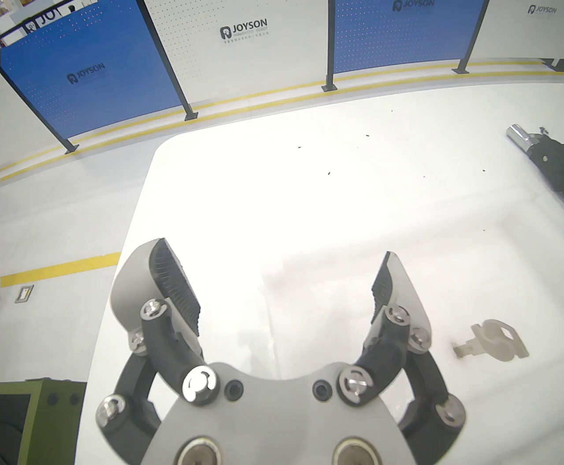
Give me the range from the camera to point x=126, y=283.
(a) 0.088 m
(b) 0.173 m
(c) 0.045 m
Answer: a
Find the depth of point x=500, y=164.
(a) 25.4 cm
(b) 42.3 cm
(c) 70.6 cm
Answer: a
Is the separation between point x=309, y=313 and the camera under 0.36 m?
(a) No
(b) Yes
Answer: b
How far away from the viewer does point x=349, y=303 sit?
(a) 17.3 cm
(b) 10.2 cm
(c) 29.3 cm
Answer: a
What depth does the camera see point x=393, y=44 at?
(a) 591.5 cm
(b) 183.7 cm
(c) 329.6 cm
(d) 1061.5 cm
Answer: b
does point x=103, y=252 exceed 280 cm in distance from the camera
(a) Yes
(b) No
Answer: b
